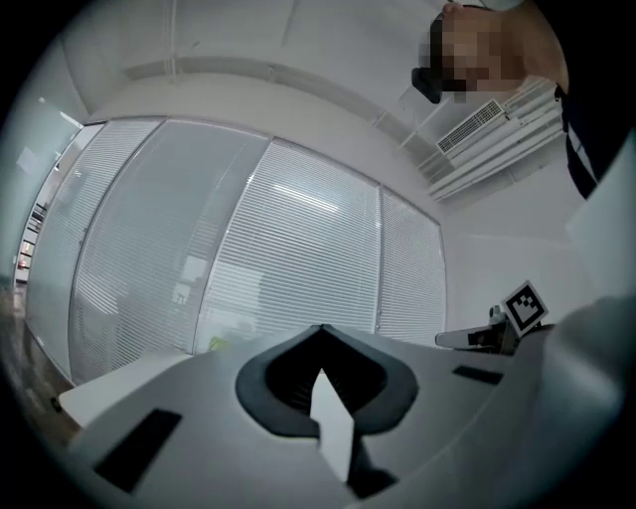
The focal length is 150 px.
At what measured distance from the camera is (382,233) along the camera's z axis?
115.0 cm

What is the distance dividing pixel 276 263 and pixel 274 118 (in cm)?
123.8

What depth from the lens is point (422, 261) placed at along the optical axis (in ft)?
4.269

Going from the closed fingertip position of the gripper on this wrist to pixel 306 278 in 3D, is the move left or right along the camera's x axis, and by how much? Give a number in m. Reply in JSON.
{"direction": "left", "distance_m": 0.080}

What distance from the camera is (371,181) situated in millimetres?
1245

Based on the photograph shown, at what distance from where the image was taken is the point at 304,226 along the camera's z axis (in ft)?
2.948

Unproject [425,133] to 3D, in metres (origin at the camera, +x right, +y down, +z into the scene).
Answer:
(1.386, -1.572, 1.385)

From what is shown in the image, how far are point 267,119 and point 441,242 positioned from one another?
224.7cm

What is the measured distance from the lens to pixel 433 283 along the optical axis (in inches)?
51.72

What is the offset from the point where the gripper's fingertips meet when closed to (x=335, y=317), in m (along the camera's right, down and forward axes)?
(0.088, 0.326, 0.740)

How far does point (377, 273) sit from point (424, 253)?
2.420 ft

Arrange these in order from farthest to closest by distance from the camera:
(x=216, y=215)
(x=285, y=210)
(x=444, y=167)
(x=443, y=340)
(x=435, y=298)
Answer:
(x=444, y=167) → (x=435, y=298) → (x=285, y=210) → (x=216, y=215) → (x=443, y=340)

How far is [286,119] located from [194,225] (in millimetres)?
1163

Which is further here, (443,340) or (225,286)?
(225,286)

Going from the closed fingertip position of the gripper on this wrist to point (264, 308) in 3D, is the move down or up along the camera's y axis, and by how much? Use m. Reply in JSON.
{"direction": "down", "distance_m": 0.223}

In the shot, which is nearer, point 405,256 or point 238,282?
point 238,282

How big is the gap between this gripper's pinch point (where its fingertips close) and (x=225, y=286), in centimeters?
72.5

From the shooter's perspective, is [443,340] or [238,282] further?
[238,282]

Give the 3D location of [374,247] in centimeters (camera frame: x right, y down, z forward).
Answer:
(41.2, -5.3, 108.8)

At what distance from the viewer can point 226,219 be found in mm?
718

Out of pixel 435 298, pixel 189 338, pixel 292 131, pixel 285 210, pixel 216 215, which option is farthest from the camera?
pixel 435 298

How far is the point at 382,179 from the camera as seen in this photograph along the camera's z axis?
1.302m

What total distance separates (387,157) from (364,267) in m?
1.375

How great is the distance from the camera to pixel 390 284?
41.97 inches

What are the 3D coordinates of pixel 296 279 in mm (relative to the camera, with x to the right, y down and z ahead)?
(-124, 141, 807)

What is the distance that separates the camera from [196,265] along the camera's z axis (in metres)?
0.609

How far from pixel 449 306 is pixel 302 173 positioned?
2.029 metres
